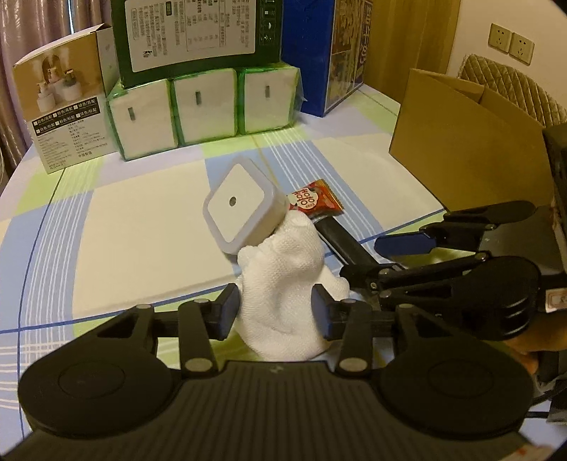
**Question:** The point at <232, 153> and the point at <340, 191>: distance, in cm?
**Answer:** 14.2 cm.

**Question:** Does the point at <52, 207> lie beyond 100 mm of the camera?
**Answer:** Yes.

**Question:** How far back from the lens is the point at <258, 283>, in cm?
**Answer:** 14.0 cm.

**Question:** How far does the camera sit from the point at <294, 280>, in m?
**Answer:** 0.150 m.

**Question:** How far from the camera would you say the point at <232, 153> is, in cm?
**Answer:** 32.1 cm.

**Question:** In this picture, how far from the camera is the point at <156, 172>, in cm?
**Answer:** 29.0 cm.

